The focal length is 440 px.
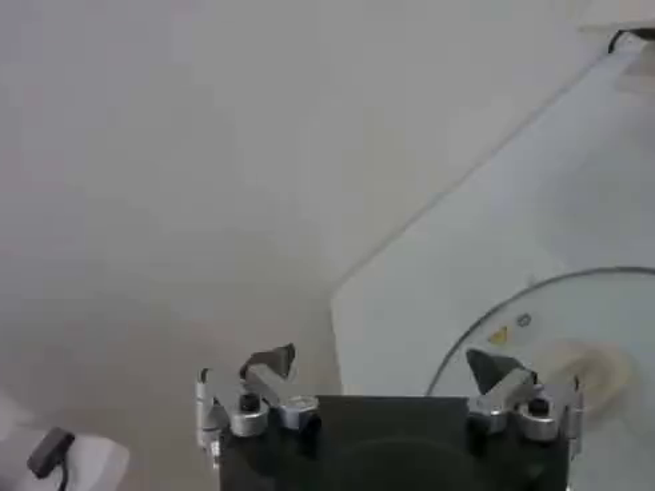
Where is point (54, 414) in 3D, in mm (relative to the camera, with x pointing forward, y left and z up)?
(834, 495, -307)

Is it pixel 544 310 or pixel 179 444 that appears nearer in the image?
pixel 544 310

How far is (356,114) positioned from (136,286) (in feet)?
1.440

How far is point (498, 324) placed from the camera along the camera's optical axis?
410mm

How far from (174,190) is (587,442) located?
58.3 centimetres

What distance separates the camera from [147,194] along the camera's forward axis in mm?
655

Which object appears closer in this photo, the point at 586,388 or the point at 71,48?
the point at 586,388

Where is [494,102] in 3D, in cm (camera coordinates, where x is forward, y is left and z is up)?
(61.9, -24.2, 20.8)

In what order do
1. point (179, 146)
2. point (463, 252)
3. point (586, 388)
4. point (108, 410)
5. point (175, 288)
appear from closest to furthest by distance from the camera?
point (586, 388) < point (463, 252) < point (179, 146) < point (175, 288) < point (108, 410)

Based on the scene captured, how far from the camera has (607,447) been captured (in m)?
0.277

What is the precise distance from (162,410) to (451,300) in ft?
2.046

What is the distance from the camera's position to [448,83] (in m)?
0.605

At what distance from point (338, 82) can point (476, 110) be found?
0.673 feet

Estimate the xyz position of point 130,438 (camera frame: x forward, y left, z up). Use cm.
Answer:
(87.6, 38.0, -37.3)

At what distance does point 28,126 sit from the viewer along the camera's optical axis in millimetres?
604

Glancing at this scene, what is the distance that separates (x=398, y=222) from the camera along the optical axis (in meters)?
0.696

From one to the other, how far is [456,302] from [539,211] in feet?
0.464

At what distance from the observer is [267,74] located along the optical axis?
0.587 m

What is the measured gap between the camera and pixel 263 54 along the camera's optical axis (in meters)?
0.576

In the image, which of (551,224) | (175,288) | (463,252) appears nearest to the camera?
(551,224)

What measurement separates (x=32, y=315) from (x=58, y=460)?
0.399m

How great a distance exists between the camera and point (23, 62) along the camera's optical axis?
56.8 cm

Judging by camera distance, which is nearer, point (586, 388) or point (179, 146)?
point (586, 388)
